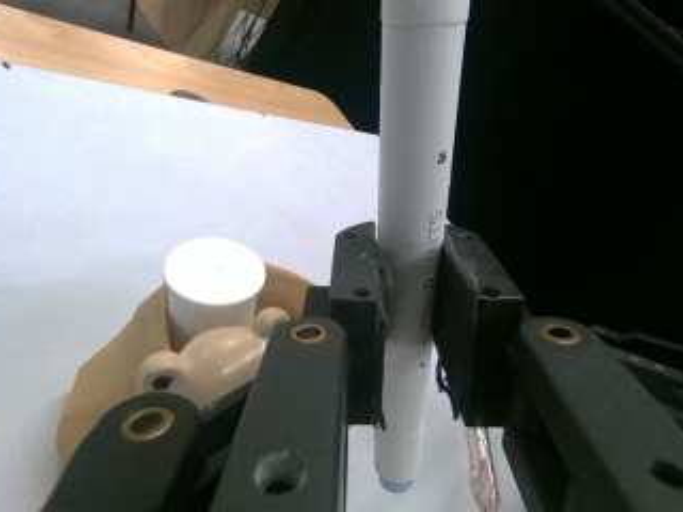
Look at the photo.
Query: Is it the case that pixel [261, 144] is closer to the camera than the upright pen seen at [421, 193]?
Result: nope
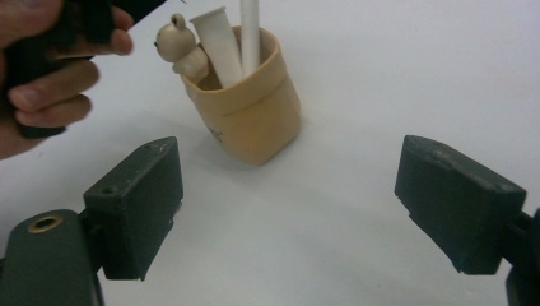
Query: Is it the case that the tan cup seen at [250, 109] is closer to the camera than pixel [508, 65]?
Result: yep
